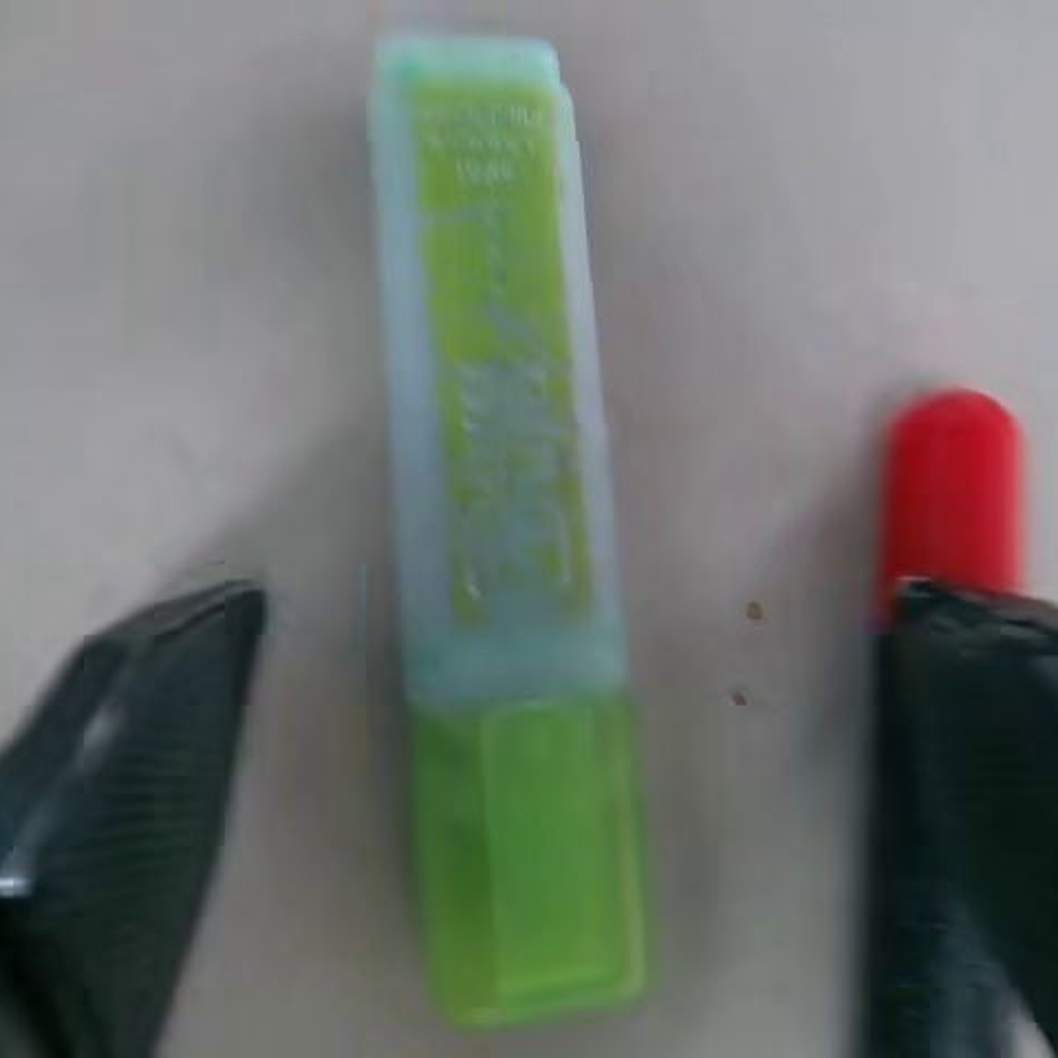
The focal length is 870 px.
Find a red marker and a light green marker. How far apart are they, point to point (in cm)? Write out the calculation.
Red marker: pixel (948, 472), depth ≈ 11.3 cm
Light green marker: pixel (508, 530), depth ≈ 9.4 cm
Gap in the image plane ≈ 5.8 cm
Depth gap = 11.3 - 9.4 = 1.9 cm
Total distance = sqrt(gap in the image plane^2 + depth gap^2) = sqrt(5.8^2 + 1.9^2) = 6.1 cm
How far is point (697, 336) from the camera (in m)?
0.113
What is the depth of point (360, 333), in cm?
10.4
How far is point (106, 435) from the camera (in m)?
0.099
